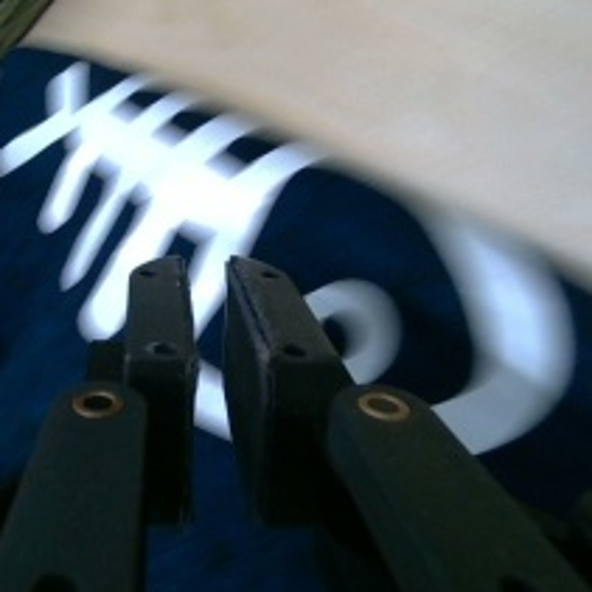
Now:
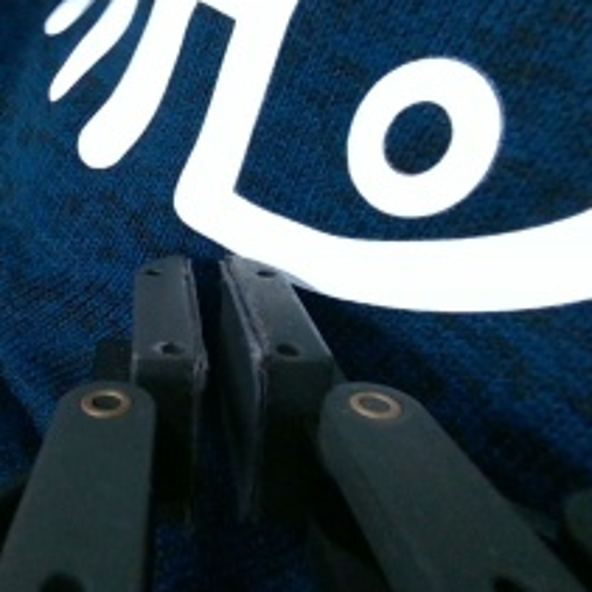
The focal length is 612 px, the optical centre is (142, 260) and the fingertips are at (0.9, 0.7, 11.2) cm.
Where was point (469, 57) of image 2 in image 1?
[382, 283]
